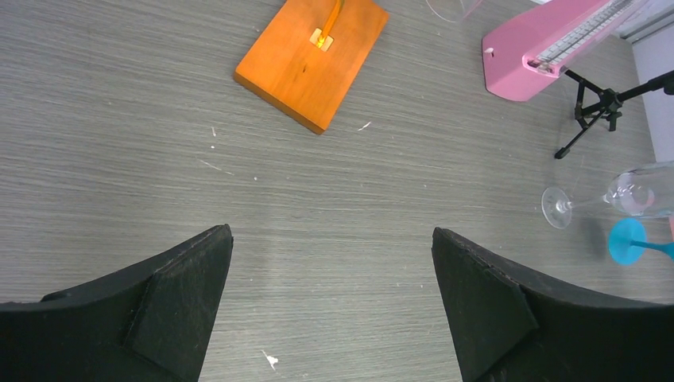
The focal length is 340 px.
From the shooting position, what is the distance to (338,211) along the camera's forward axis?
0.406 metres

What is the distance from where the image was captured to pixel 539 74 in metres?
0.511

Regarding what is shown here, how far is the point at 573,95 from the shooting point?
640mm

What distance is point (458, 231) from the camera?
18.41 inches

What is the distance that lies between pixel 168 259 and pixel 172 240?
0.842 feet

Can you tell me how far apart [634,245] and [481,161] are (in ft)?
0.881

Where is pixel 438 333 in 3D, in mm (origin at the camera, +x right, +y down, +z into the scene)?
(125, 175, 421)

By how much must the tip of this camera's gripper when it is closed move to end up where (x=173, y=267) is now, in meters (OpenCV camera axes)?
(-0.043, 0.003, -0.052)

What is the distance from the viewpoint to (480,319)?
10.1 cm

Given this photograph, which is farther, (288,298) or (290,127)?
(290,127)

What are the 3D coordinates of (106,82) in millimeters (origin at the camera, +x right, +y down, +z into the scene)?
(-230, -109, 340)

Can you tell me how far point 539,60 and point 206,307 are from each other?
0.565 metres

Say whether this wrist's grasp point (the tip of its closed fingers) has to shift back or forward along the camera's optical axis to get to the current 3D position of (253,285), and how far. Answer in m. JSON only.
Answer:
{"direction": "forward", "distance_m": 0.202}

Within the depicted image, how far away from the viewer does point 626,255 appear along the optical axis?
0.519 meters

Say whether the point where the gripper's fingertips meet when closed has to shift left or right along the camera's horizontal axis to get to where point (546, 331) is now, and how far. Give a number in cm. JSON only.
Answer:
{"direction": "right", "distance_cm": 4.6}

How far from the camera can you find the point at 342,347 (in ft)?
1.223

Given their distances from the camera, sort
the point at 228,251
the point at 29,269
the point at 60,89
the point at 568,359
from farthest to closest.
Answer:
1. the point at 60,89
2. the point at 29,269
3. the point at 228,251
4. the point at 568,359

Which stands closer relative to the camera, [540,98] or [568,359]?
[568,359]

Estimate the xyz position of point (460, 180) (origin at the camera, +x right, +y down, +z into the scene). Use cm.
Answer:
(17.6, -1.6, 48.9)

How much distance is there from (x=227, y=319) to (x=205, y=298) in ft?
0.792

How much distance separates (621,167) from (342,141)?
0.585 m

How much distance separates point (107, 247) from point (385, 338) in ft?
0.993

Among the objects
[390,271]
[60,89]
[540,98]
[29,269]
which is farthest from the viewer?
[540,98]

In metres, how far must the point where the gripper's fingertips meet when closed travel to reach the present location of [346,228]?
0.257

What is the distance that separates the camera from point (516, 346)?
0.080 metres

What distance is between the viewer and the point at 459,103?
1.709 feet
